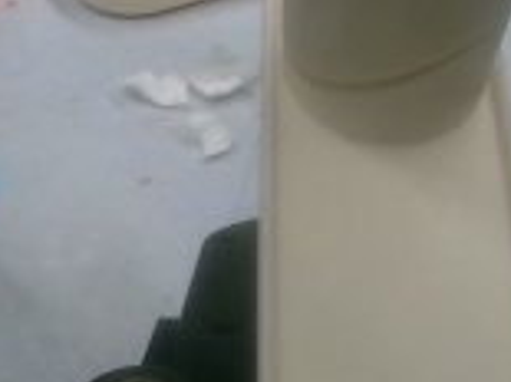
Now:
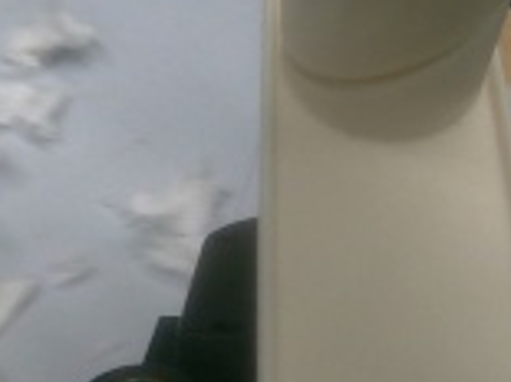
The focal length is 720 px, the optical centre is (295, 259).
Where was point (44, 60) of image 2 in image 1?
hidden
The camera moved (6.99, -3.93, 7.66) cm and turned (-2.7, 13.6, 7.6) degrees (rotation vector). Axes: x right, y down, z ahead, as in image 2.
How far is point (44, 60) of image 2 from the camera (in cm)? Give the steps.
In image 1: hidden, so can't triangulate
Depth by eye ~ 27.8 cm
